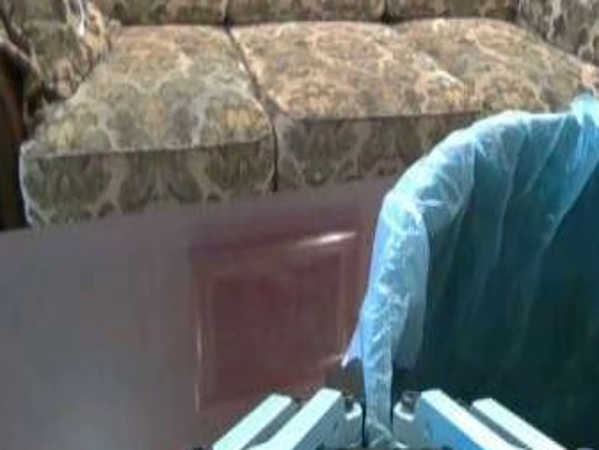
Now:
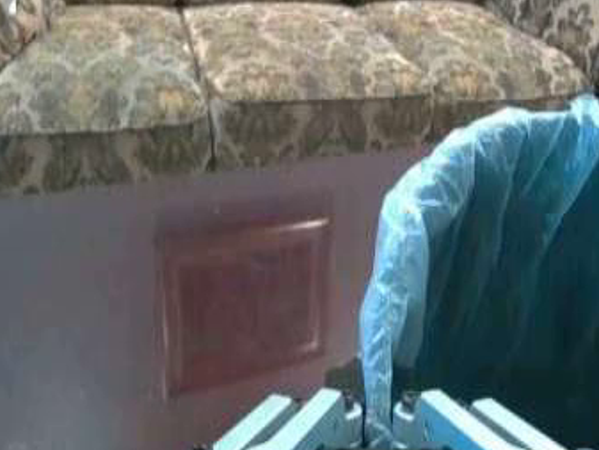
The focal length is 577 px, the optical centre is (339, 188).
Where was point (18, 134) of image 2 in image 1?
[98, 152]
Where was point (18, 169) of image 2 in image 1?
[97, 187]
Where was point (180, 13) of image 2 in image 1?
[228, 32]
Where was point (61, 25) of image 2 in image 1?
[120, 46]
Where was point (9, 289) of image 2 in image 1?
[143, 301]
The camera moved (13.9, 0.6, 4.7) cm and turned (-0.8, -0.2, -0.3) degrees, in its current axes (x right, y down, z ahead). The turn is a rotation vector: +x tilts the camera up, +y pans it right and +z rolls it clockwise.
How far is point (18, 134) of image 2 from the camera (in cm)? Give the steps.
Same point in image 1: (98, 152)
Lens distortion: small, but non-square pixels can throw off triangulation
Estimated depth: about 111.8 cm
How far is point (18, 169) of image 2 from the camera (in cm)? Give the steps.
Same point in image 1: (97, 187)
Lens distortion: small
Corrected for the turn = (97, 187) rotated by (0.8, 0.2, 0.3) degrees = (99, 178)
Parallax in x = 99 - 18 = 81 px
Pixels from centre = 99 - 339 = -240 px
Depth = (focal length * move right - pixels from centre * move ahead) / parallax = (577 * 13.9 - (-240) * 4.7) / 81 = (8020.3 - (-1128)) / 81 = 9148.3 / 81 = 112.9 cm
